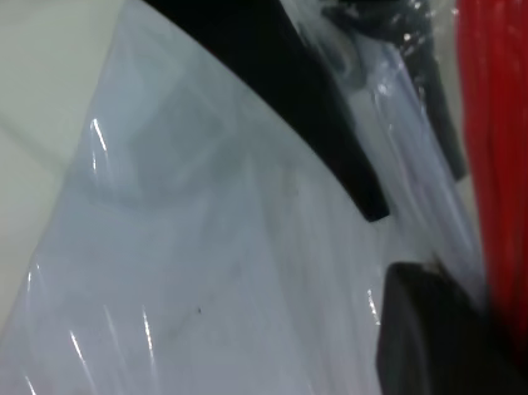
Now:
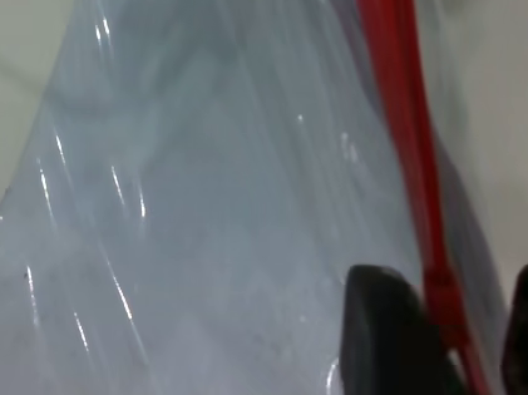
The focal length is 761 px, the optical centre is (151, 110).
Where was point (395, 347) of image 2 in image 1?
on the gripper
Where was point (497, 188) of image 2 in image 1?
out of view
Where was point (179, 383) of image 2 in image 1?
out of view
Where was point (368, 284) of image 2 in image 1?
on the gripper
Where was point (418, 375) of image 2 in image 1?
on the gripper
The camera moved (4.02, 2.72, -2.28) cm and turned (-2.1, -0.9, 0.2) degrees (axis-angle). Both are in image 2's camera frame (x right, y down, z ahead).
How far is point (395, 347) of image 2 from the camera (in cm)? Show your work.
Same point in image 1: it moves with the camera, so can't triangulate
Estimated depth ≈ 9.8 cm
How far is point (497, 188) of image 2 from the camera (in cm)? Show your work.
Same point in image 1: out of view, so can't triangulate
Estimated depth ≈ 24.7 cm
